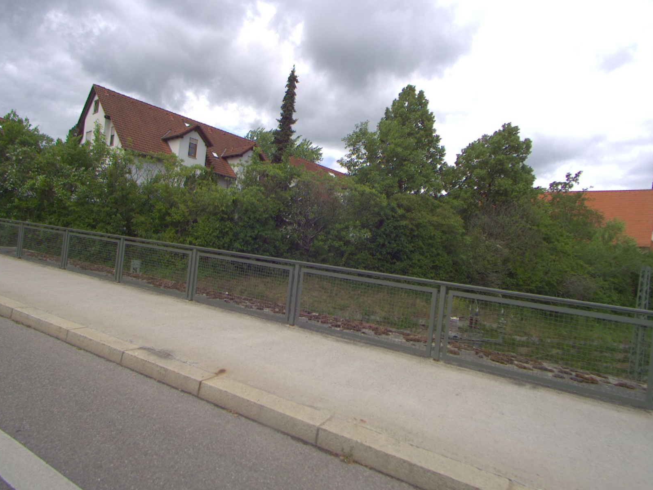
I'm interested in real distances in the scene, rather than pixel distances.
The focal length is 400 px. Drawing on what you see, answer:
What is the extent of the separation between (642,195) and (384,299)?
6588cm

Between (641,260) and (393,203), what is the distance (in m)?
19.4

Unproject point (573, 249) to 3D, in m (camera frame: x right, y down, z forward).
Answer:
(17.56, 0.35, 29.83)

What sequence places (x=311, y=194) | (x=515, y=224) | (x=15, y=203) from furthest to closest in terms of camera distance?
(x=515, y=224), (x=311, y=194), (x=15, y=203)

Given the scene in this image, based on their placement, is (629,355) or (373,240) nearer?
(373,240)

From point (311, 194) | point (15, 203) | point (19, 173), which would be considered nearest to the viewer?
point (19, 173)

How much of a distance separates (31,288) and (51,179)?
13306mm

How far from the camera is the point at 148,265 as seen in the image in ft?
66.7

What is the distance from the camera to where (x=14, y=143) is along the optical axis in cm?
1860

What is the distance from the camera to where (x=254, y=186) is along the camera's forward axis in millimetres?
23457

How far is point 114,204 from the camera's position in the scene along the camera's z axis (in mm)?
19351

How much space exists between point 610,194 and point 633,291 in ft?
162

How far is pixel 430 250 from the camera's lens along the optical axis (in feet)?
82.3

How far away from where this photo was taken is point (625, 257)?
2974cm

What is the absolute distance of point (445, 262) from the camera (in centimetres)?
2510

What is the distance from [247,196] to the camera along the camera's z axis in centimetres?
2007

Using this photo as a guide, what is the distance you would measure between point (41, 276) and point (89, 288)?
6.29 ft

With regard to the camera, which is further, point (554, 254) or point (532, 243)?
point (554, 254)

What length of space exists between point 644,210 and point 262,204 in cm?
6910

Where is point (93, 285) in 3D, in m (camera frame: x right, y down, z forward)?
(-5.30, 0.88, 8.84)

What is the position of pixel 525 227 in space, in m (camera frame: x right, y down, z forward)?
(13.61, -1.14, 28.60)

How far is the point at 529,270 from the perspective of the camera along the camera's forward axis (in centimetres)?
2683

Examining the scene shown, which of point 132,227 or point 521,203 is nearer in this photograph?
point 132,227
